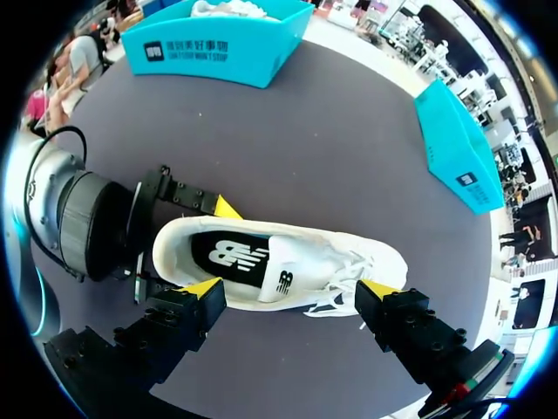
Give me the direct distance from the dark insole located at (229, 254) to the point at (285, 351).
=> 15.8 cm
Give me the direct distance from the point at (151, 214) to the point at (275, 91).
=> 29.2 cm
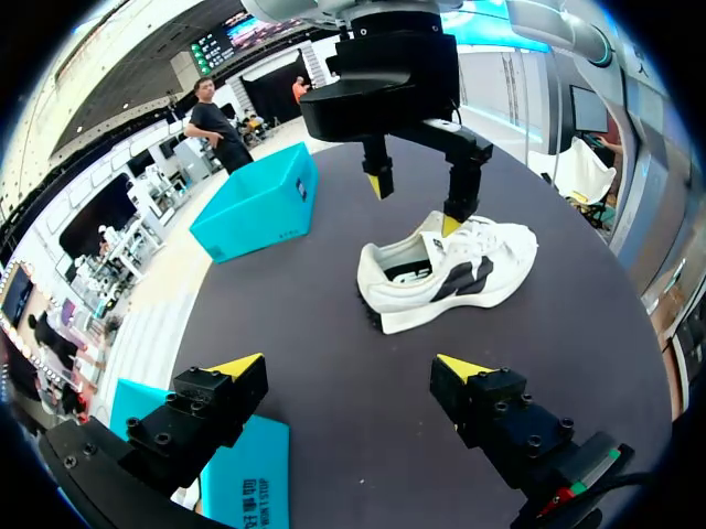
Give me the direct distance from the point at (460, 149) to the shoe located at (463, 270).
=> 16.6 cm
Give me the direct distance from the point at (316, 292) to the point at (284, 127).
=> 787.0 cm
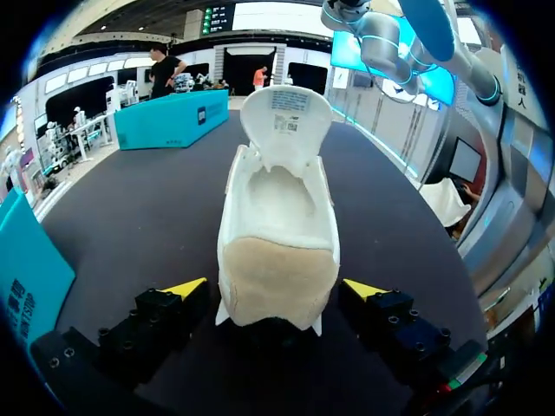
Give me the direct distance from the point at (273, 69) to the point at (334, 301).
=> 751.7 cm
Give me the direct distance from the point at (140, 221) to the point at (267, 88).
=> 24.5 cm
